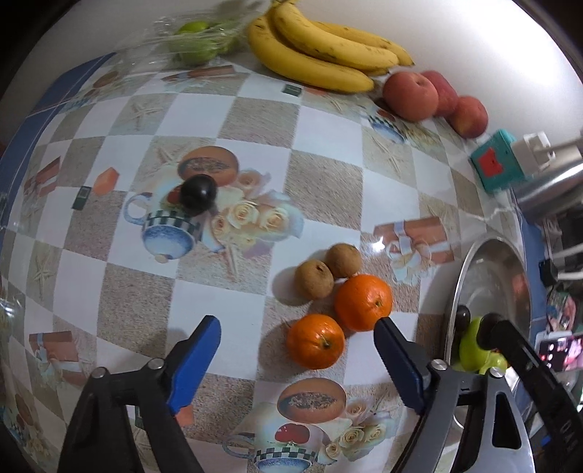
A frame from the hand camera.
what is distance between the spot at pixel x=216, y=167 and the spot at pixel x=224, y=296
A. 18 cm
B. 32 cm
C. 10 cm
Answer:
C. 10 cm
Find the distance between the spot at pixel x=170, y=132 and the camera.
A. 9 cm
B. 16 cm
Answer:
B. 16 cm
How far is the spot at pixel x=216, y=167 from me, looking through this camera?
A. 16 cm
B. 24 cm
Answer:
A. 16 cm
